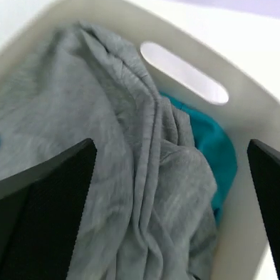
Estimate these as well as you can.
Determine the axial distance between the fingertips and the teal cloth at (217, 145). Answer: about 6.5 centimeters
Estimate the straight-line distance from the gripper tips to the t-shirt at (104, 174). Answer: about 4.4 centimeters
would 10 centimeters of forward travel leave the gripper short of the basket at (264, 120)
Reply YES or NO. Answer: NO
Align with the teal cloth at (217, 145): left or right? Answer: right
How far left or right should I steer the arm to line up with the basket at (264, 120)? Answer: 7.0 centimeters right
